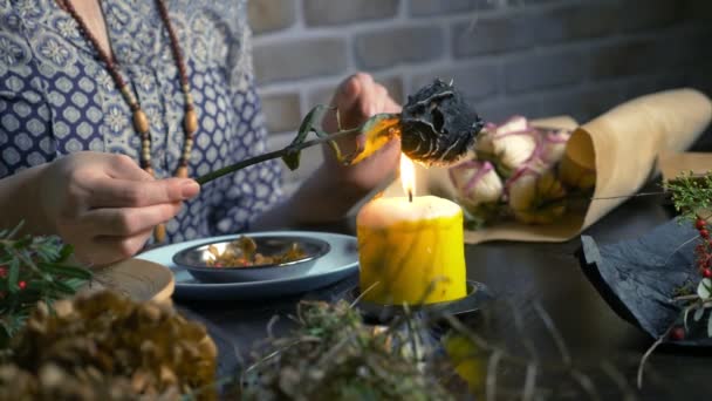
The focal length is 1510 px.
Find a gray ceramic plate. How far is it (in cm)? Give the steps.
Location: (264, 290)
Edges: (137, 257), (357, 264)
Size in the image = √((357 - 137)² + (264 - 257)²) = 220 px
Physical size ≈ 19.8 cm
Distance = focal length · physical size / size in the image = 1510 · 19.8 / 220 = 135.9 cm
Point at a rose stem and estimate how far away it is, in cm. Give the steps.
Location: (272, 155)
Edges: (196, 181), (360, 127)
Size in the image = √((360 - 196)² + (181 - 127)²) = 173 px
Physical size ≈ 14.5 cm
Distance = focal length · physical size / size in the image = 1510 · 14.5 / 173 = 126.6 cm
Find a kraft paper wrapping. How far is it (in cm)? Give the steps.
Location: (600, 153)
Edges: (384, 195), (710, 110)
Size in the image = √((710 - 384)² + (195 - 110)²) = 337 px
Physical size ≈ 38.8 cm
Distance = focal length · physical size / size in the image = 1510 · 38.8 / 337 = 173.9 cm
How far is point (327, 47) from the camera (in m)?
2.47
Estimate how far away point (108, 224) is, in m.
1.33
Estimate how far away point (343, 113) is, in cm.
167.3
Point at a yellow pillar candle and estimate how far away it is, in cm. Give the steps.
Location: (411, 250)
Edges: (363, 206), (461, 297)
Size in the image = √((461 - 363)² + (297 - 206)²) = 134 px
Physical size ≈ 11.1 cm
Distance = focal length · physical size / size in the image = 1510 · 11.1 / 134 = 125.1 cm
